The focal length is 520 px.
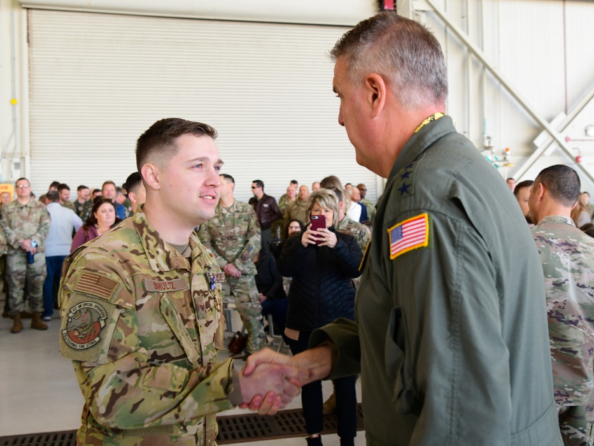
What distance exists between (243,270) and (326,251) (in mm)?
2302

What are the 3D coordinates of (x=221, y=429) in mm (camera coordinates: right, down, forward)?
(-551, 1497, 3760)

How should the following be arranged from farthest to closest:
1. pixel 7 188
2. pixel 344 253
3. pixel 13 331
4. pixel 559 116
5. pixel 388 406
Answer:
1. pixel 559 116
2. pixel 7 188
3. pixel 13 331
4. pixel 344 253
5. pixel 388 406

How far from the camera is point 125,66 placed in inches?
418

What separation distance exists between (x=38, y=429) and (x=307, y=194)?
254 inches

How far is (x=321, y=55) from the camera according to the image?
38.0ft

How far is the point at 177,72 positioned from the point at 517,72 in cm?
775

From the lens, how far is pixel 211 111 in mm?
10999

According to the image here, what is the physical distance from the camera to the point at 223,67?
11049 millimetres

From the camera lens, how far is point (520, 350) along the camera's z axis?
111cm

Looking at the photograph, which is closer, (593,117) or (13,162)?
(13,162)

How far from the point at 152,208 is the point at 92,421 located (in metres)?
0.73

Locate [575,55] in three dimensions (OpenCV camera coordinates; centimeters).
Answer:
(663, -400, 1245)

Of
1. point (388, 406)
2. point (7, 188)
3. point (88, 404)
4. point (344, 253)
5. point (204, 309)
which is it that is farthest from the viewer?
point (7, 188)

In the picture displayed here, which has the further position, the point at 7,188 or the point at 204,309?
the point at 7,188

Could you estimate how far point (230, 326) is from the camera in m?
6.17

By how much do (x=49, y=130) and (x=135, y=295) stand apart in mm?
9986

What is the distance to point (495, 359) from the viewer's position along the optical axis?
0.97 meters

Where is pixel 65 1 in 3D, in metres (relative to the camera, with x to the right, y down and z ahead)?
(-4.52, -4.32, 10.05)

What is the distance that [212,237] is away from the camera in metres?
5.70

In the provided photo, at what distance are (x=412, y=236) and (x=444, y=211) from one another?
8cm

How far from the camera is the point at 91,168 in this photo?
10.5 meters

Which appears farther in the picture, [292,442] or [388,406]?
[292,442]
